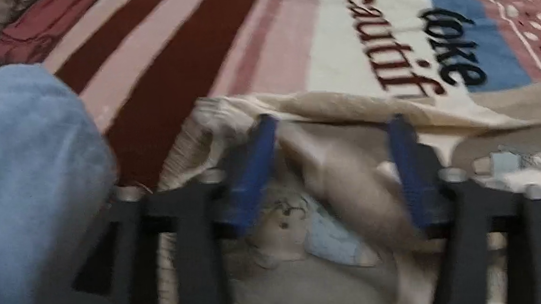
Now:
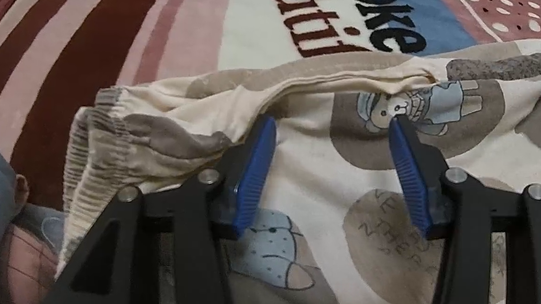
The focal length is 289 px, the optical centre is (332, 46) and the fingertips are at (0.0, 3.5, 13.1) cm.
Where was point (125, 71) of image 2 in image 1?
[220, 84]
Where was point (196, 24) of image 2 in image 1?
[284, 47]
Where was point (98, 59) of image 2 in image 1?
[191, 70]
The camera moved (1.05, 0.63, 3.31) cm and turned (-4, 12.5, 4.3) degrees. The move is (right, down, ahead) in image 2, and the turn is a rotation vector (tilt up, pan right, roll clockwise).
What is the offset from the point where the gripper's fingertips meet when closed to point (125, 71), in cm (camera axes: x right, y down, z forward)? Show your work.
Match in image 1: (220, 84)
Lens distortion: too large to triangulate
Depth by eye ≈ 16.5 cm
Right of the camera ≈ -14.7 cm
Down from the camera ≈ 1.8 cm
Offset = (right, down, depth) - fingertips = (-14.7, 1.8, 16.5) - (0.0, 3.5, 13.1) = (-14.7, -1.7, 3.4) cm
Between the fingers? no
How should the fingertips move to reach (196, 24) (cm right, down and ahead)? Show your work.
Match in image 1: (284, 47)
Lens distortion: too large to triangulate
Depth by eye ≈ 21.8 cm
Right of the camera ≈ -11.2 cm
Down from the camera ≈ -1.8 cm
Offset = (right, down, depth) - fingertips = (-11.2, -1.8, 21.8) - (0.0, 3.5, 13.1) = (-11.2, -5.3, 8.7) cm
Between the fingers? no
